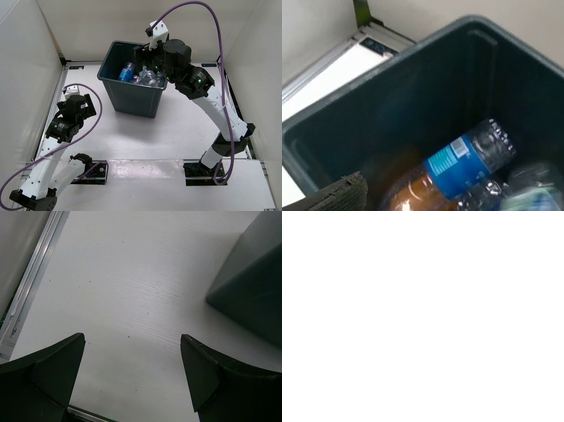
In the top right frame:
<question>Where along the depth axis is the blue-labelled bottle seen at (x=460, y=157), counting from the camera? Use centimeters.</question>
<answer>43.0 cm.</answer>
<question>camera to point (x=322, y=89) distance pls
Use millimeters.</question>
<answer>834 mm.</answer>
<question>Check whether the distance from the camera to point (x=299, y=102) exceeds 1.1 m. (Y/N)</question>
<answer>N.</answer>
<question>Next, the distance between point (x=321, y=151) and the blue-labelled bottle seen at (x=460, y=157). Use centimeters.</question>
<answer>15.7 cm.</answer>
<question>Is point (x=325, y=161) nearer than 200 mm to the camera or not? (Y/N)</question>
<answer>N.</answer>
